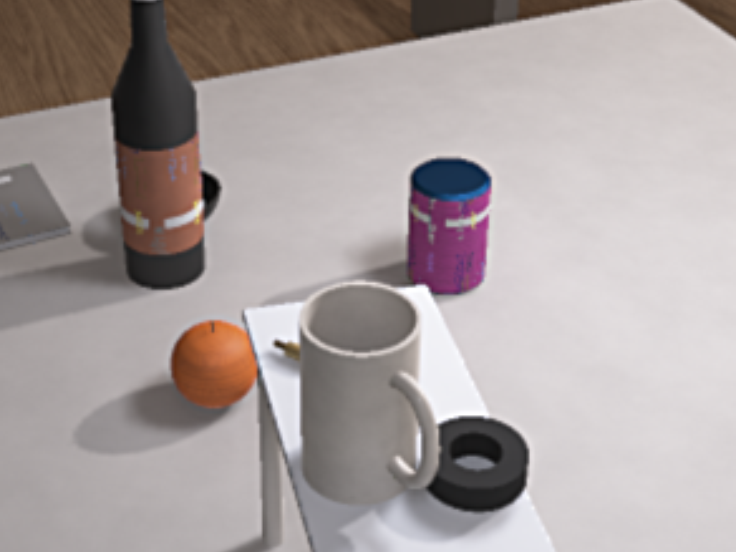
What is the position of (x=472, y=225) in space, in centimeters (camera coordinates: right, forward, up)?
(9.4, 131.8, 4.5)

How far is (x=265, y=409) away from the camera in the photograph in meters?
1.022

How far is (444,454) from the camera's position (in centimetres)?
86.6

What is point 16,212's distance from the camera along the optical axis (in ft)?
4.745

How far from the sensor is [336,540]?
0.834 metres

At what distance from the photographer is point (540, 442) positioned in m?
1.199

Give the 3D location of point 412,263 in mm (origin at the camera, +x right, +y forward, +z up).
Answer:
(41, 1359, 12)

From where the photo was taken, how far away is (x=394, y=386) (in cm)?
80.6

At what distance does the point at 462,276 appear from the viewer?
4.416 feet

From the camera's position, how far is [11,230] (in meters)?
1.420

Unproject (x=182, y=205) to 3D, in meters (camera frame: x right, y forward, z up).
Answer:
(-0.167, 1.316, 0.064)

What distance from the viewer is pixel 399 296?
841 millimetres
